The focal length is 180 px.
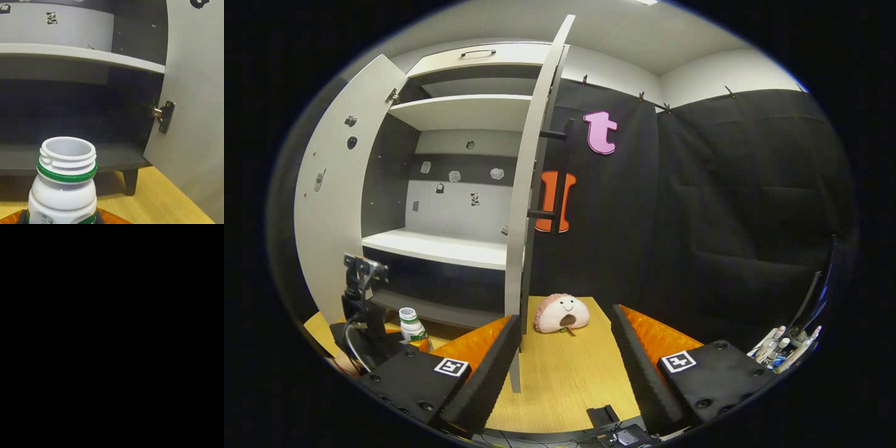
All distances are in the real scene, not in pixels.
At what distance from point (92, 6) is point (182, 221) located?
72.4 centimetres

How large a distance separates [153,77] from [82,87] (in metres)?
0.241

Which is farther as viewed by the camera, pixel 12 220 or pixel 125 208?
pixel 125 208

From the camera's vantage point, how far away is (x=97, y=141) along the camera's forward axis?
0.363 meters

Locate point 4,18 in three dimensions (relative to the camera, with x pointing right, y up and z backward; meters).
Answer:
(-0.277, 0.326, -0.364)

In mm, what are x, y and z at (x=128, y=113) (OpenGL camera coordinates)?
(42, -3, -417)

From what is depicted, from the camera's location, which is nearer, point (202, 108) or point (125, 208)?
point (202, 108)

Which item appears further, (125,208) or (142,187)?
(142,187)

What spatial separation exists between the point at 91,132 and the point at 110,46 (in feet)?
1.088

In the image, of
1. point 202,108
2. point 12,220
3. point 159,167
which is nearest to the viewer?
point 12,220

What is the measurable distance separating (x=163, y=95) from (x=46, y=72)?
0.320m

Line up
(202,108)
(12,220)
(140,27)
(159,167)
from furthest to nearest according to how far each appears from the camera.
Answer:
(140,27), (159,167), (202,108), (12,220)

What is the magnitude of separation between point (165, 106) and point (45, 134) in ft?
0.839

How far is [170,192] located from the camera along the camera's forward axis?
1.382 ft

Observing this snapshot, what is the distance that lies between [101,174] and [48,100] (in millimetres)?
281

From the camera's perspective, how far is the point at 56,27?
0.443 m

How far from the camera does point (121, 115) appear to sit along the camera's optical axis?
0.447 metres

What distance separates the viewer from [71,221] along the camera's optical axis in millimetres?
89

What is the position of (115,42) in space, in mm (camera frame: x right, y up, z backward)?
(25, 245, -510)

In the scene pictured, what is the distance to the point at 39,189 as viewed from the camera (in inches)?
3.58

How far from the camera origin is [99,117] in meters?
0.520

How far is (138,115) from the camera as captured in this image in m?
0.382

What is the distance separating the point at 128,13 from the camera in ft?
1.416
